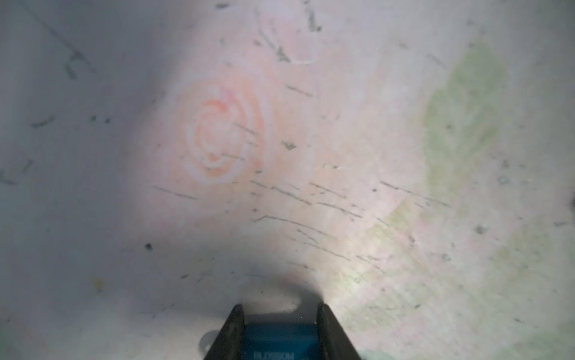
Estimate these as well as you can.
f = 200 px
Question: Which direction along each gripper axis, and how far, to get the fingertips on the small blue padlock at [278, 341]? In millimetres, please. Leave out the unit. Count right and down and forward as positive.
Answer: 0, 3, -10

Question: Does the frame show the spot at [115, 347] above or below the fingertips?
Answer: below

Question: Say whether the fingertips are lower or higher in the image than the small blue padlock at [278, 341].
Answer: higher

